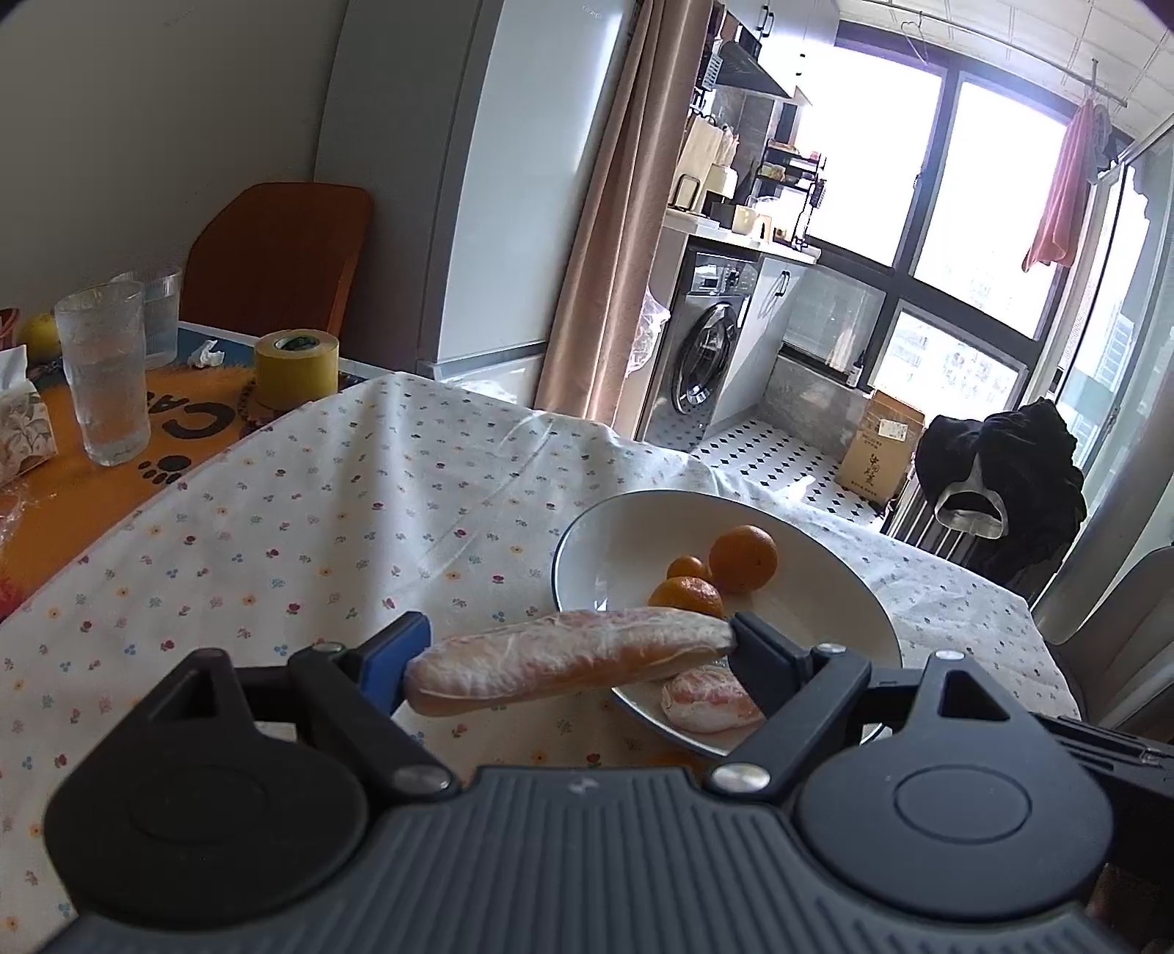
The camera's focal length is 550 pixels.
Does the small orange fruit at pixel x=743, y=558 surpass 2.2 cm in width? Yep.
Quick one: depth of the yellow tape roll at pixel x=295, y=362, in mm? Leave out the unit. 403
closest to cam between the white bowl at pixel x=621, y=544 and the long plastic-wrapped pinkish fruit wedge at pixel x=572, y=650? long plastic-wrapped pinkish fruit wedge
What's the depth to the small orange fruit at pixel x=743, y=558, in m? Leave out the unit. 0.324
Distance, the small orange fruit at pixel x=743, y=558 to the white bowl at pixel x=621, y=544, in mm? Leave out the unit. 76
